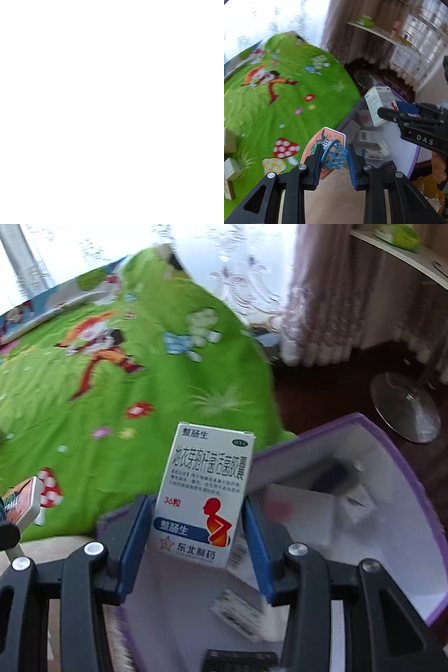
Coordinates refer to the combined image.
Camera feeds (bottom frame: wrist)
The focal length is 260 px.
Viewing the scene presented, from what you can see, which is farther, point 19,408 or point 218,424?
point 19,408

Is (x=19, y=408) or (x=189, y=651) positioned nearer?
(x=189, y=651)

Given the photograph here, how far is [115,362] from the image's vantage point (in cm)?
33.9

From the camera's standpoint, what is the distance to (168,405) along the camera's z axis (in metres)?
0.282

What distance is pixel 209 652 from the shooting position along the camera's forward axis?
8.79 inches

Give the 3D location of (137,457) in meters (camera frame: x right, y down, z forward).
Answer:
(-0.088, 0.011, 0.252)

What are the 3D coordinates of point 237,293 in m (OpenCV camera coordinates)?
(0.058, -0.555, 0.806)

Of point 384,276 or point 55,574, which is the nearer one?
point 55,574

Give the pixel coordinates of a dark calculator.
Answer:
(237, 667)

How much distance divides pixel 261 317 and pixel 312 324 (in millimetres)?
249

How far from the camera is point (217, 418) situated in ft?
0.884

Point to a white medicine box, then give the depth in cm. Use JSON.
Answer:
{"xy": [207, 495], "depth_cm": 11.6}

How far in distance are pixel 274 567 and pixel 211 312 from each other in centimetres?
30.4

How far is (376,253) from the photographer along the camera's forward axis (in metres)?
0.620

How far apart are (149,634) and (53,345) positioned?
514mm

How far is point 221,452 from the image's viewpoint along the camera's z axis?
0.123m

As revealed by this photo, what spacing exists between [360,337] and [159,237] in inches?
37.87

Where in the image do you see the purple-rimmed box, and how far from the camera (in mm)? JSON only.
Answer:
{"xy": [410, 477], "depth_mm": 219}

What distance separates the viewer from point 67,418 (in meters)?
0.289

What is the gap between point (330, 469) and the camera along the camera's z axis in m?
0.326
